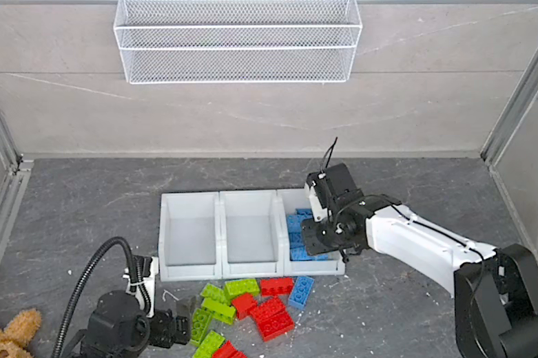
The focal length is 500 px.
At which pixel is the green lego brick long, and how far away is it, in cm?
(222, 311), 94.3 cm
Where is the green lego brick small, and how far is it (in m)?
(202, 354), 0.903 m
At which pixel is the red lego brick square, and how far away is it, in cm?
(244, 304), 95.2 cm
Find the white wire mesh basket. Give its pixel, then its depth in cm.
(235, 49), 100.8 cm
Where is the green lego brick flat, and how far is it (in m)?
(209, 292), 0.989 m
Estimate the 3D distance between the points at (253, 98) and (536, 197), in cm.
65.9
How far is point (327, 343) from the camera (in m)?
0.93
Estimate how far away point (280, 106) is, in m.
1.17
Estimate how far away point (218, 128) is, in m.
1.20
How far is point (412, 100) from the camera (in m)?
1.15
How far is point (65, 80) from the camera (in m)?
1.10
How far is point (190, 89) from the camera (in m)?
1.12
